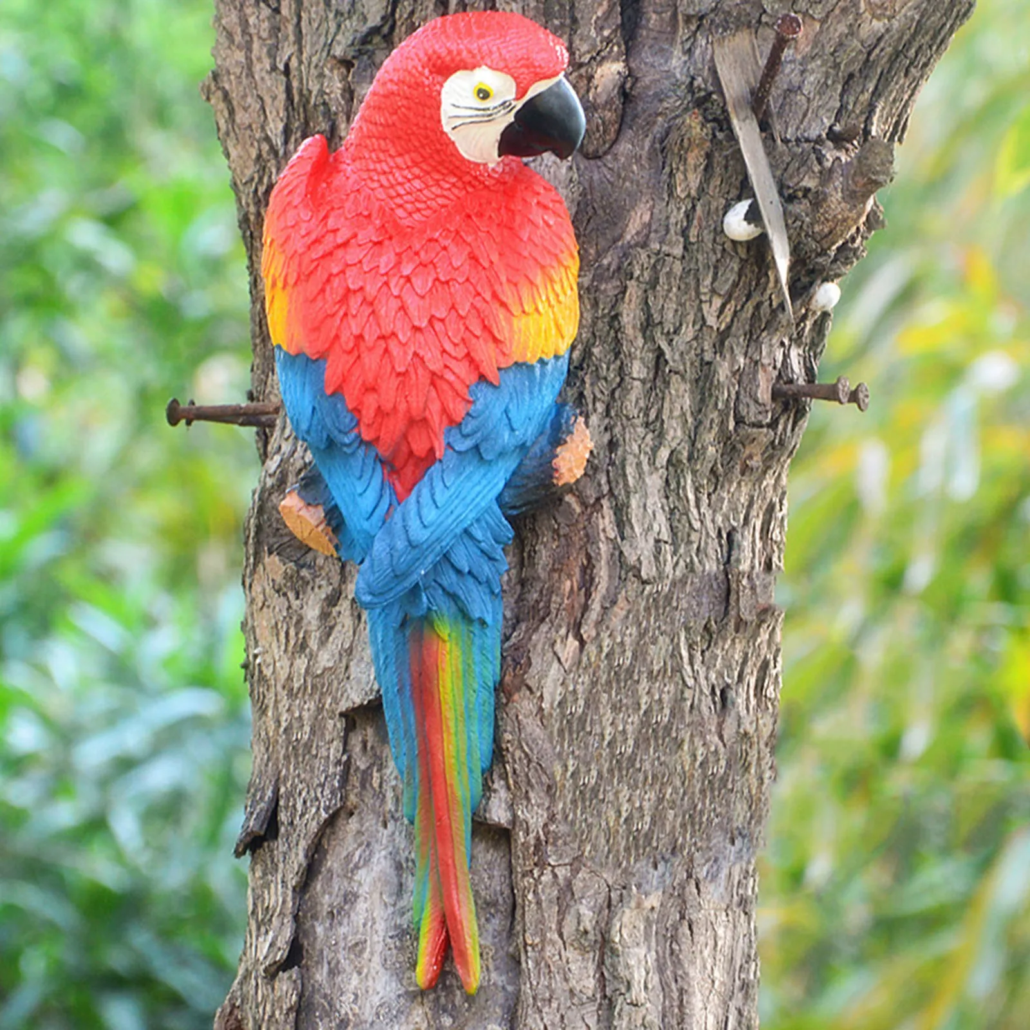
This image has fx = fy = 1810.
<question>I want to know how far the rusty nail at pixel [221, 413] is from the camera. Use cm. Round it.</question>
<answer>59 centimetres</answer>
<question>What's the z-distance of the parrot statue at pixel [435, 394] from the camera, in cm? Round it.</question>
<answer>52 centimetres</answer>
